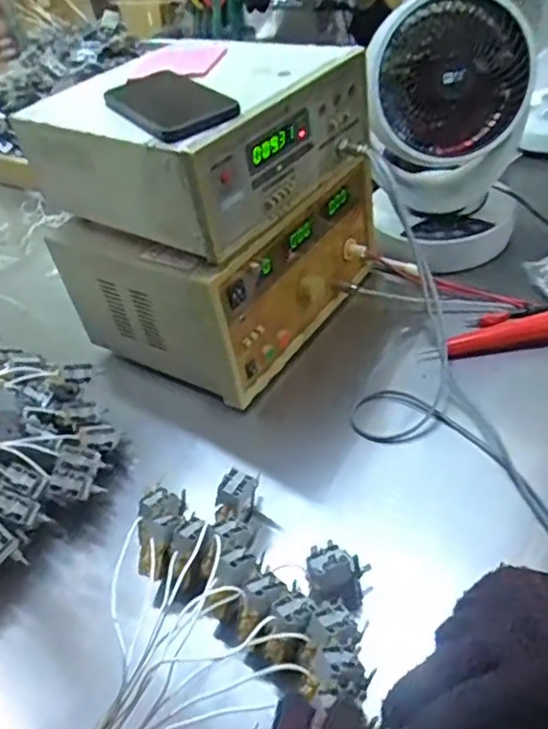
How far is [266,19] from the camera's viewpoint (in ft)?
5.007

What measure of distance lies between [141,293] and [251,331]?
0.121m

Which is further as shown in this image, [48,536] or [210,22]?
[210,22]

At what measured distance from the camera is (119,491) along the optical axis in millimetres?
639

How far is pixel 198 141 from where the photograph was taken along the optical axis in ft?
1.690

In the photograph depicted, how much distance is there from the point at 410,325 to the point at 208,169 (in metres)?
0.337

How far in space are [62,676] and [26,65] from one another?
1.215m

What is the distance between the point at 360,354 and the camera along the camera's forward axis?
0.749m

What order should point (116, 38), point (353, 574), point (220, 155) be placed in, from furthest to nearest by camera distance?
point (116, 38) → point (220, 155) → point (353, 574)

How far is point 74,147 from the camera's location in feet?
1.984

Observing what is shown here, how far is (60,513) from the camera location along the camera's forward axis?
2.019ft

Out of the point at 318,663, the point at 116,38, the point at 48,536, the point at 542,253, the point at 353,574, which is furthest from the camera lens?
the point at 116,38

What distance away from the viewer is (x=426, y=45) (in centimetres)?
70.2

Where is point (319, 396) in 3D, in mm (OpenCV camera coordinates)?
(53, 37, 718)

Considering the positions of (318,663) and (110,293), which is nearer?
(318,663)

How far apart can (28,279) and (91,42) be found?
59.2 centimetres

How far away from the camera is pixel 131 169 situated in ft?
1.885

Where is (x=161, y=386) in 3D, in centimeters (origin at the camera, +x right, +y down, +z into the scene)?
(-13.8, 2.7, 76.0)

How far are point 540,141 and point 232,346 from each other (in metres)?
0.772

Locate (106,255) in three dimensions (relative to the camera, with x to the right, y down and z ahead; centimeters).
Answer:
(-18.1, -11.8, 66.9)

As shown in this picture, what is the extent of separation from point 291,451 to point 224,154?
0.318 meters

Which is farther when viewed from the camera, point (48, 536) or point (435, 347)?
point (435, 347)

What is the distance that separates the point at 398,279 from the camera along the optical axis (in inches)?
32.51
